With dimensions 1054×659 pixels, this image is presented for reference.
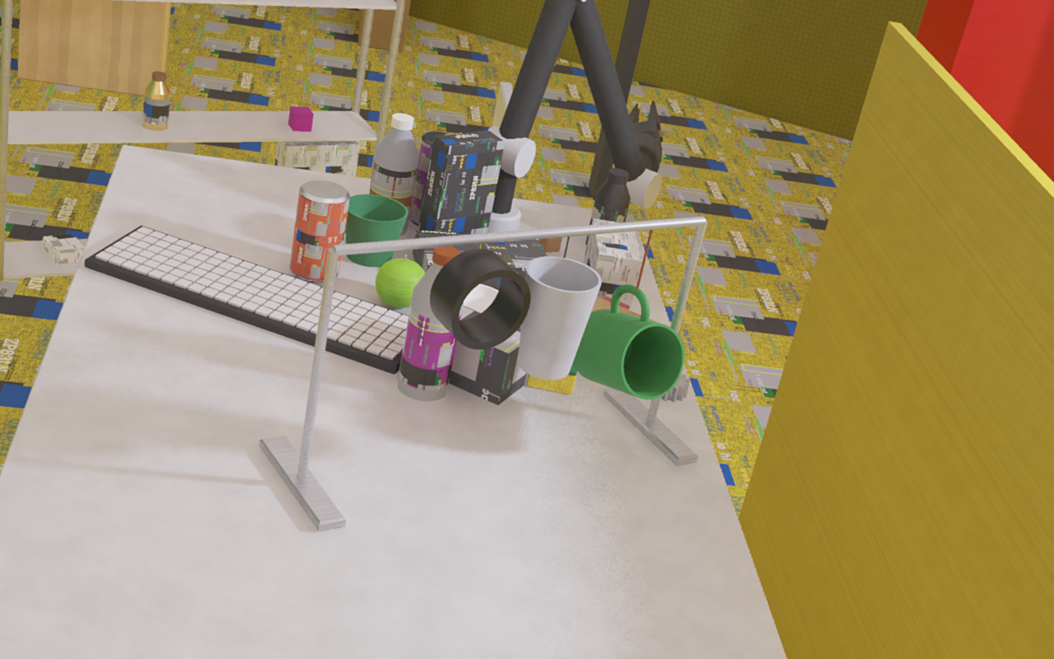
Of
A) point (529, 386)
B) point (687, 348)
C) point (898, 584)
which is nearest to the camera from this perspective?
point (529, 386)

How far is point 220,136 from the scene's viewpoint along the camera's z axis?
134.60 inches

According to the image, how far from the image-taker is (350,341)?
190.1cm

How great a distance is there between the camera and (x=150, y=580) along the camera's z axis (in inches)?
57.64

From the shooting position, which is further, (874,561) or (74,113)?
(74,113)

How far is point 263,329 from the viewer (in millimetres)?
1920

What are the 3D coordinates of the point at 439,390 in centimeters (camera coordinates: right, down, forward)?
(-10.4, 7.2, 184.3)

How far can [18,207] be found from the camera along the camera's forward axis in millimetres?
3649

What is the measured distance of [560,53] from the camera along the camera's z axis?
212.51 inches

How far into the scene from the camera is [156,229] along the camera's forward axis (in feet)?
6.911

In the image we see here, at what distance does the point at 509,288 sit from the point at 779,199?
3091 millimetres

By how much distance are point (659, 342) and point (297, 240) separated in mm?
529

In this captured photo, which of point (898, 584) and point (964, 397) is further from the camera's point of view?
point (898, 584)

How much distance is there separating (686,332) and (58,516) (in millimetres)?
2360

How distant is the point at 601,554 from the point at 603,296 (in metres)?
0.591

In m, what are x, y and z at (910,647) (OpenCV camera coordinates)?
(0.496, 0.412, 2.013)

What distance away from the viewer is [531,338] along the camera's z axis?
5.400 ft

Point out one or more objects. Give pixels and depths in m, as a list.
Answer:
- keyboard (254, 295): 1.962 m
- bottle (427, 340): 1.804 m
